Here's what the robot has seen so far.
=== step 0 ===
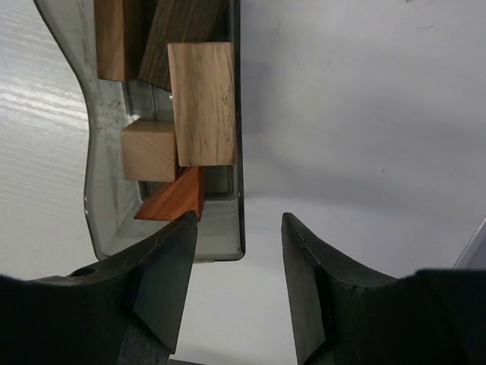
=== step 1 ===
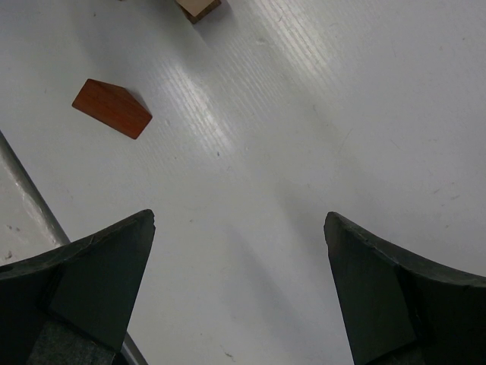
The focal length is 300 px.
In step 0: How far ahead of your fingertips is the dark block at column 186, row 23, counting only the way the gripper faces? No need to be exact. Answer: About 68 millimeters
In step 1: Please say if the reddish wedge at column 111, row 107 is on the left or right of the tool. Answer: Left
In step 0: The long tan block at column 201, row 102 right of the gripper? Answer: Nope
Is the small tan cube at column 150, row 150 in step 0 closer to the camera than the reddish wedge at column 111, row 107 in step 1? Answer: Yep
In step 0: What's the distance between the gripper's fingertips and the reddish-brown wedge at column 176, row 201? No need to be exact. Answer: About 50 millimeters
